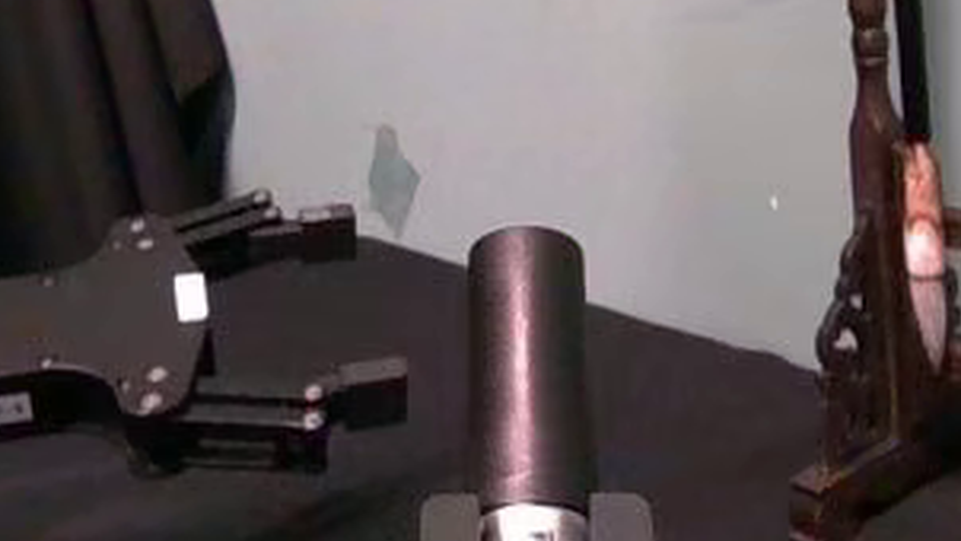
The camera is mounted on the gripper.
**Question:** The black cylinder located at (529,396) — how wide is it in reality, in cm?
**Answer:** 1.5 cm

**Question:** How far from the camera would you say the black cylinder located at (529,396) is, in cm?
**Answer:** 16.4 cm

